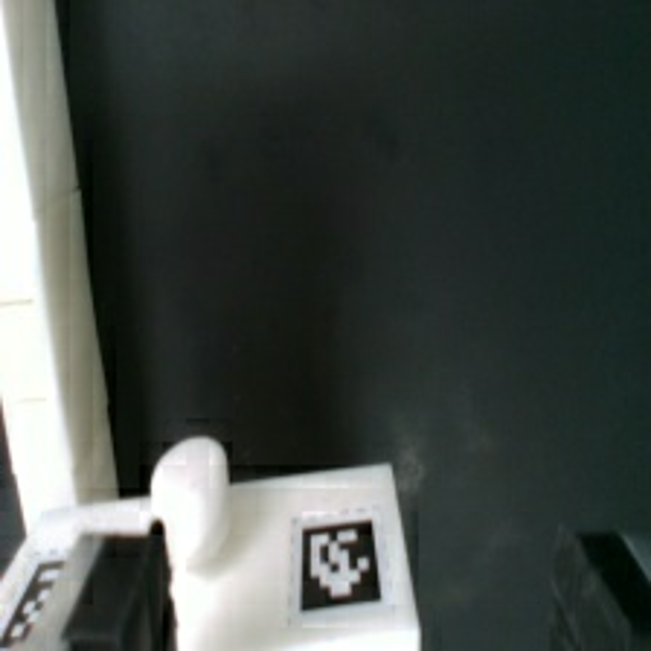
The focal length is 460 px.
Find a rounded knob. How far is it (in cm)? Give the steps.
Pixel: (193, 495)
Opposite edges: (152, 508), (228, 508)
Size in pixels = 228 - 152 = 76 px
Real size ≈ 1.9 cm
Distance from the camera = focal length * real size / size in pixels = 460 * 1.9 / 76 = 11.5 cm
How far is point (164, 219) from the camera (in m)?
0.177
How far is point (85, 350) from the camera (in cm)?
17.6
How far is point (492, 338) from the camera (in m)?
0.191
